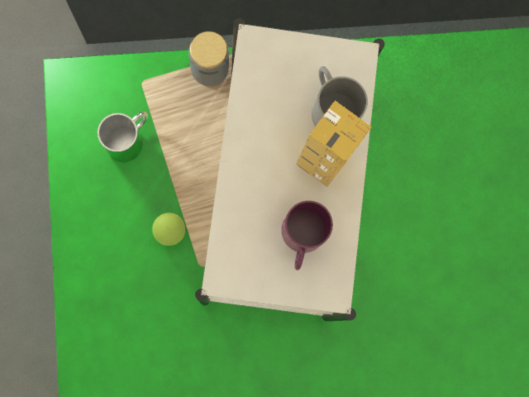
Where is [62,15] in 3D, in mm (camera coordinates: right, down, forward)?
(-659, -597, 2486)

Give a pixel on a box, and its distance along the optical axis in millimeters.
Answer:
(331, 143), 1183 millimeters

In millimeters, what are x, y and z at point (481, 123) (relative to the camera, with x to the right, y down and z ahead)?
(499, -172, 1754)

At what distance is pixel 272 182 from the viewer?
139.1 centimetres

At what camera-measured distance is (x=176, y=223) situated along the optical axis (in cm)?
161.6

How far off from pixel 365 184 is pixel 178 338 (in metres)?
0.534

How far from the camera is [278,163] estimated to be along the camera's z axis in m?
1.398

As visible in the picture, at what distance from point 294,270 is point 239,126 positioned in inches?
11.13

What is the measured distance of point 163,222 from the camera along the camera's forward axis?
1.613 metres

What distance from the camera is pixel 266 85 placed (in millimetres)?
1421

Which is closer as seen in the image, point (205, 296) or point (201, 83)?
point (205, 296)

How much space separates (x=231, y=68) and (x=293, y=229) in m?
0.473

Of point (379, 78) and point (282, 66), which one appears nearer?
point (282, 66)

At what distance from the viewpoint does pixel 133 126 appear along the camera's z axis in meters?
1.661

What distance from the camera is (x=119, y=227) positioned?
5.473 feet

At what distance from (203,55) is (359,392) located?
0.791 m

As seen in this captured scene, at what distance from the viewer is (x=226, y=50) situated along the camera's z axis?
5.293 ft

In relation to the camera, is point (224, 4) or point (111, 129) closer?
point (111, 129)
